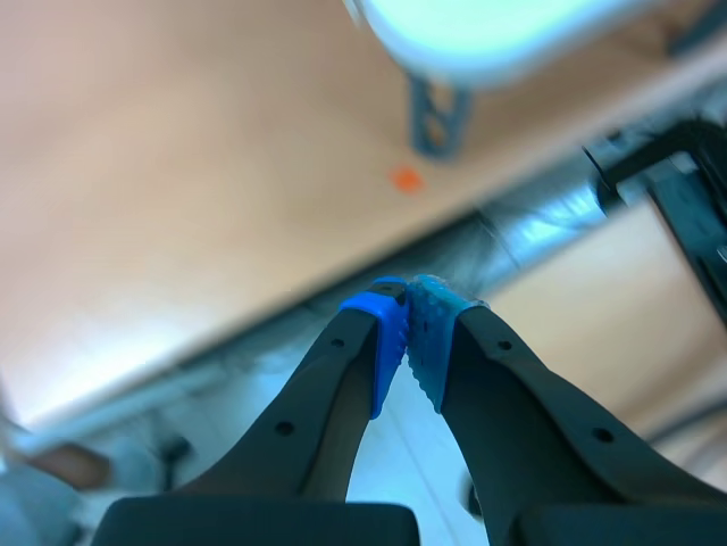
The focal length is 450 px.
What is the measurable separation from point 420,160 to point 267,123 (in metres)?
0.164

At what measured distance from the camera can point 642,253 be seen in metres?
0.407

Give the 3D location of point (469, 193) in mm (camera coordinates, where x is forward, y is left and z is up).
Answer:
(423, -97, 83)

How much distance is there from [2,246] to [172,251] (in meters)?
0.209

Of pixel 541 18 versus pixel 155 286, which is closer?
pixel 541 18

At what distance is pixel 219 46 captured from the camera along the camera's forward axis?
47.3cm

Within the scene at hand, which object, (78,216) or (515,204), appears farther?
(78,216)

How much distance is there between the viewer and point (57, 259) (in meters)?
0.493

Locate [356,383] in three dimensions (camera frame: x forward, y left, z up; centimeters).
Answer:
(9.3, 0.2, -2.1)

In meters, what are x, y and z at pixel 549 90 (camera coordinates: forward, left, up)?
(0.412, -0.169, 0.178)

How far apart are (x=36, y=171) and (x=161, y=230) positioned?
0.566 ft

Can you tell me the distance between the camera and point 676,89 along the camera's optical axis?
0.400 meters

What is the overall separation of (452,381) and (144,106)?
511 millimetres

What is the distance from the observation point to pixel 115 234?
485mm

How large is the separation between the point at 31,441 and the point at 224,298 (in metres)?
0.276

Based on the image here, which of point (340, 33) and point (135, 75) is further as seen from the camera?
point (135, 75)

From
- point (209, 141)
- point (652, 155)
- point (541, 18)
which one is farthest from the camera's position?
point (209, 141)

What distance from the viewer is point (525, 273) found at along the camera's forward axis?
1.412 feet

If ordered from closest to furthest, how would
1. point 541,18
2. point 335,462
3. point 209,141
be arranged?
point 335,462 → point 541,18 → point 209,141

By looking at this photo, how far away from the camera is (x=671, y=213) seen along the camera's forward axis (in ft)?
1.320

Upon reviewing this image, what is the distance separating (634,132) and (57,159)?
0.611 meters

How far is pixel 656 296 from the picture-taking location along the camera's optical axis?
40.3 centimetres

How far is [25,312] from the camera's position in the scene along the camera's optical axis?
495 millimetres
